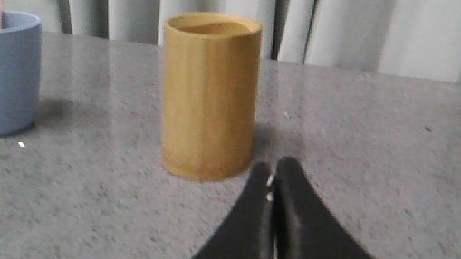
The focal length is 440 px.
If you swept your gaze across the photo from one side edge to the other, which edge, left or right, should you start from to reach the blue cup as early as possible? Left.
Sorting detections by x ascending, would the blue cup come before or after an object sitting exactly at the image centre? Before.
